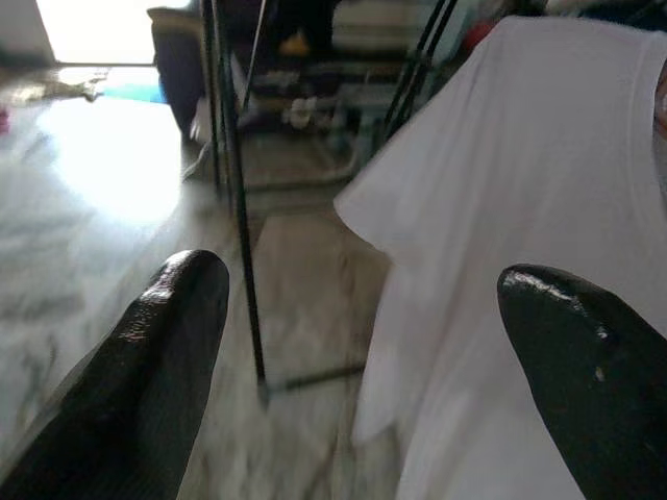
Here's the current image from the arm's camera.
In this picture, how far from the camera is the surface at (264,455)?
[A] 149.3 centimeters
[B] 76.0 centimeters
[B]
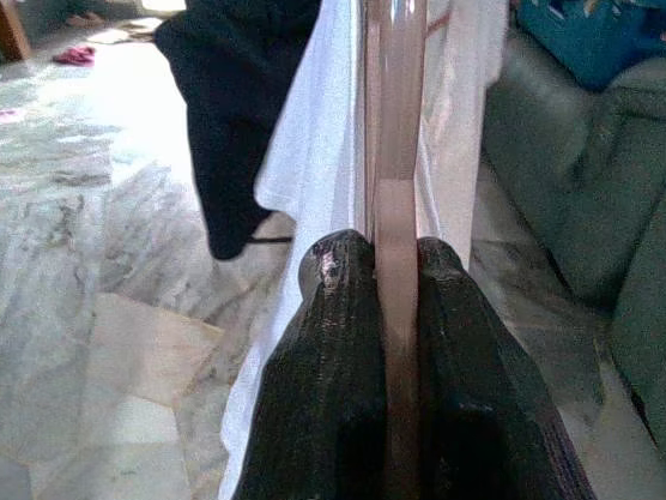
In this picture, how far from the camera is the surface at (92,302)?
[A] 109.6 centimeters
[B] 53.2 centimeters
[A]
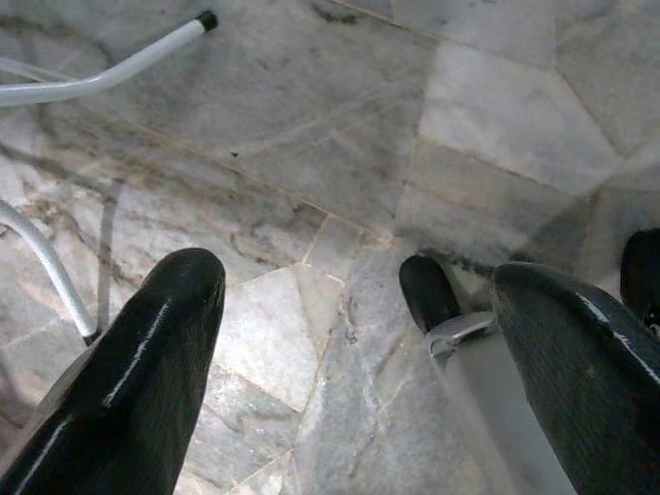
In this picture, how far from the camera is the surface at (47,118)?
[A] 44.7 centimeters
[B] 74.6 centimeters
[B]
